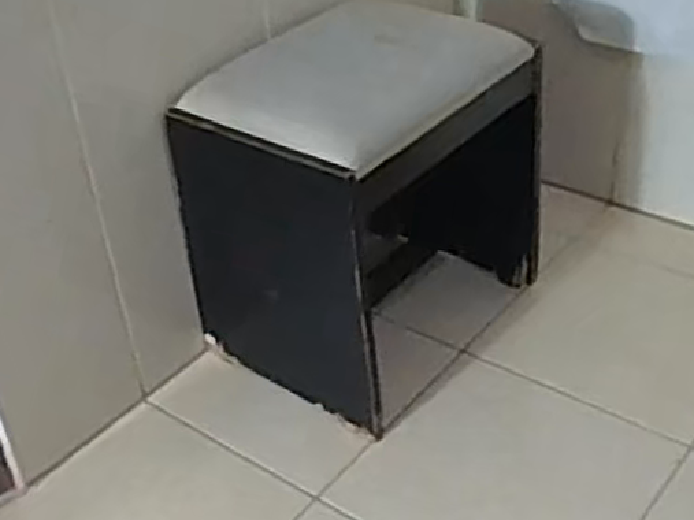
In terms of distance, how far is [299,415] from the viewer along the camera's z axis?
1.68m

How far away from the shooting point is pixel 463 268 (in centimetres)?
194.6

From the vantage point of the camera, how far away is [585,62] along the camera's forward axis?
77.76 inches

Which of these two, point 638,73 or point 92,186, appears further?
point 638,73

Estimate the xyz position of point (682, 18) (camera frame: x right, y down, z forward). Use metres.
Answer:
(0.585, -0.422, 1.819)

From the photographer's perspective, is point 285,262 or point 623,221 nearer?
point 285,262

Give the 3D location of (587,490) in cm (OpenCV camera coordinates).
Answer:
(36.1, 34.6, 155.3)

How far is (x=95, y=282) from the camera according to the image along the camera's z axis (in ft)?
5.18

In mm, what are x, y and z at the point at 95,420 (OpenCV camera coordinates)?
(-412, 263, 1653)

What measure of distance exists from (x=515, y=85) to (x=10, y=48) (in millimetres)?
787

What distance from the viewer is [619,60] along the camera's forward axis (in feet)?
6.35

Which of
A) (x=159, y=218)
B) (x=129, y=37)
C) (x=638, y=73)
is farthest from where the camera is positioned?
(x=638, y=73)

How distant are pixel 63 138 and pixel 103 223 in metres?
0.16

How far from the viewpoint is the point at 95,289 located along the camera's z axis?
5.198ft

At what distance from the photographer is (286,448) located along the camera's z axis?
1630 mm

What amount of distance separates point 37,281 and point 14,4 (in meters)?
0.41

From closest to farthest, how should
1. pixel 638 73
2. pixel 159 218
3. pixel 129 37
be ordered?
pixel 129 37 < pixel 159 218 < pixel 638 73

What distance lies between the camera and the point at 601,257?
2.05m

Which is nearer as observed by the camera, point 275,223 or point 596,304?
point 275,223

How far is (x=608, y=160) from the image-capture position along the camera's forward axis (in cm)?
202.5

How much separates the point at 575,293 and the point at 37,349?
100.4 centimetres

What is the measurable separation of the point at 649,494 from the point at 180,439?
726 millimetres

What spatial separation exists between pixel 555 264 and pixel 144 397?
866 mm
